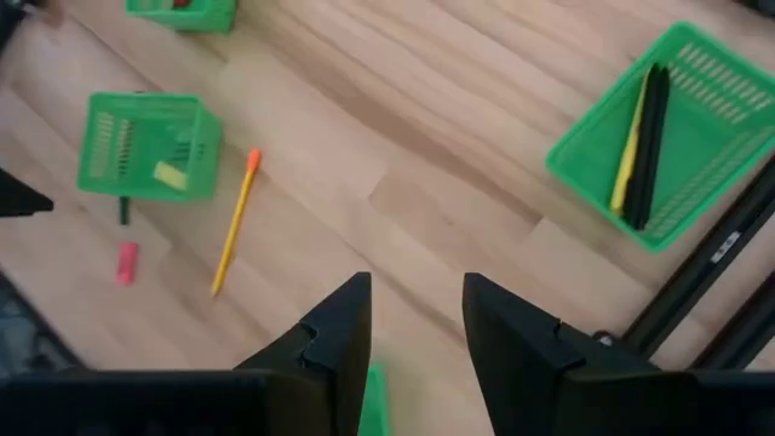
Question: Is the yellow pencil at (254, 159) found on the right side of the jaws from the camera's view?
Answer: No

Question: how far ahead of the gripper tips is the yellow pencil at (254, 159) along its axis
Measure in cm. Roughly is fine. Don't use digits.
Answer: Thirty-five centimetres

